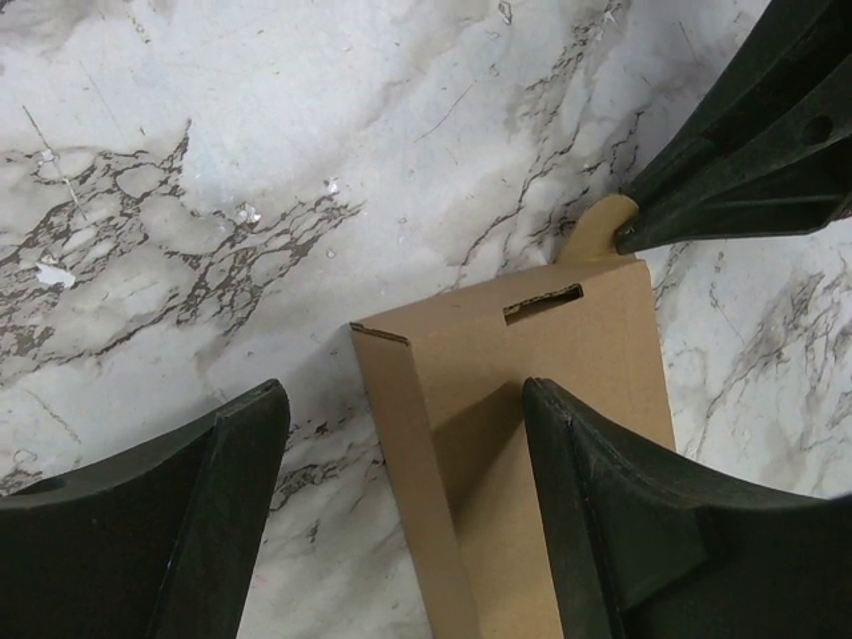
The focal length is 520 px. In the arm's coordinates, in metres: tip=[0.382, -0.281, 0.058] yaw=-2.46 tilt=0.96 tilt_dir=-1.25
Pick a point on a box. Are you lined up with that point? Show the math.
Box: at (447, 360)
Going straight down, the gripper lands at: (405, 391)
Offset right in the image ≈ 0.006 m
Offset up in the image ≈ 0.009 m
Image right, in the arm's axes = (cos(yaw), sin(yaw)) = (cos(-2.46), sin(-2.46)) = (-0.777, -0.630)
Image up, in the arm's axes = (-sin(yaw), cos(yaw)) = (0.630, -0.777)
Move = offset right · image right + offset up · image up = 0.006 · (-0.777, -0.630) + 0.009 · (0.630, -0.777) = (0.001, -0.011) m
Goal = tip + move = (0.382, -0.281) + (0.001, -0.011) = (0.383, -0.292) m
Length of the move = √(0.001² + (-0.011)²) = 0.011 m
Lined up (within 0.02 m)? 0.011 < 0.02, so yes
